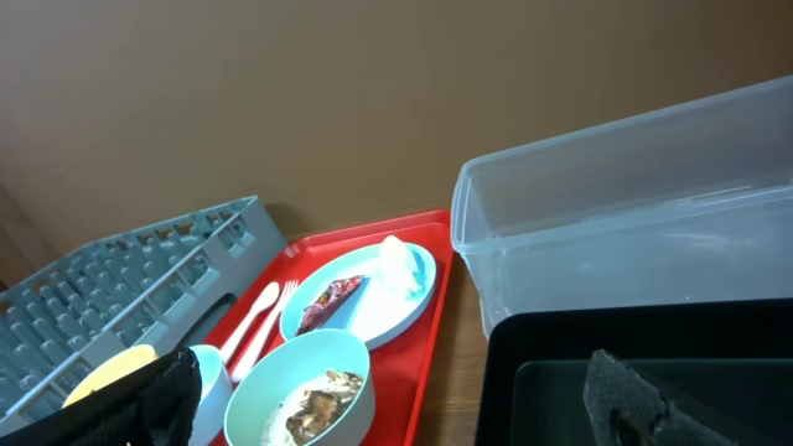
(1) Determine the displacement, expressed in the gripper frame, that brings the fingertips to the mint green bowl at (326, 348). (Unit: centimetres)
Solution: Left by 6.1 centimetres; down by 18.3 centimetres; forward by 20.9 centimetres
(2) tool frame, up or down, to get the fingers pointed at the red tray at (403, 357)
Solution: Down
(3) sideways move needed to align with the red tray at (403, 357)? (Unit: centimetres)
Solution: Right by 0.8 centimetres
